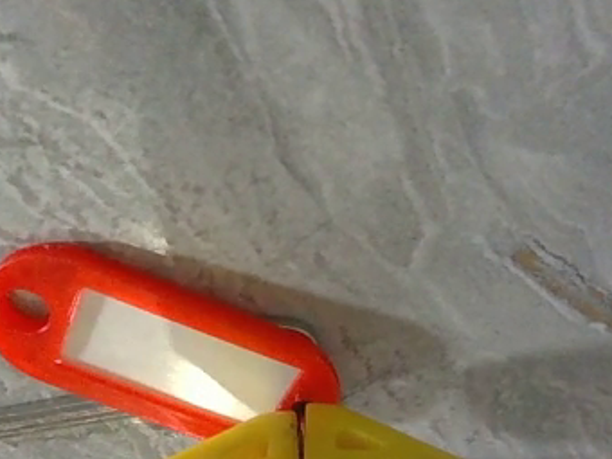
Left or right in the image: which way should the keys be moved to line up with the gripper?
Right.
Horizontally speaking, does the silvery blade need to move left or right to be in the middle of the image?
Right.
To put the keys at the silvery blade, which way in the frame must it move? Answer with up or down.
Down.
